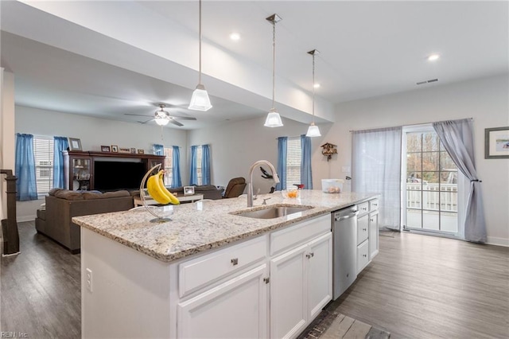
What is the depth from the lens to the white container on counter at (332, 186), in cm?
350.0
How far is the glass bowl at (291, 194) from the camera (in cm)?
290.3
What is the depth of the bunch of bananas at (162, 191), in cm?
148.9
